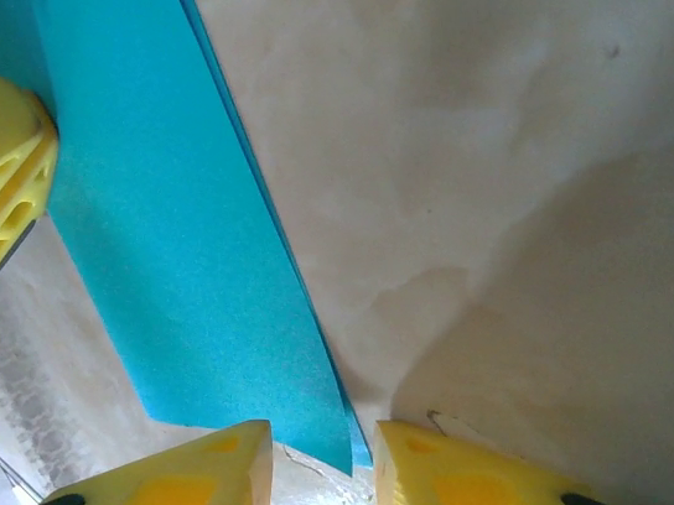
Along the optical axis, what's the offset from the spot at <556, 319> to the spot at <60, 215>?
About 8.3 centimetres.

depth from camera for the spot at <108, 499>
About 6.2 centimetres.

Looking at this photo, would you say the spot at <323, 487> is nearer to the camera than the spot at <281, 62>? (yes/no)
No.

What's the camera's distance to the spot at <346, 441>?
About 10.2 centimetres.

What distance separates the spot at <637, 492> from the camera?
About 6.5 centimetres.

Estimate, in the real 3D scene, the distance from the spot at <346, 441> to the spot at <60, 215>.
About 10.9 centimetres.

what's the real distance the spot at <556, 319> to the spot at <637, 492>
About 2.7 centimetres.

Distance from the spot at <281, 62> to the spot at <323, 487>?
About 9.6 centimetres.

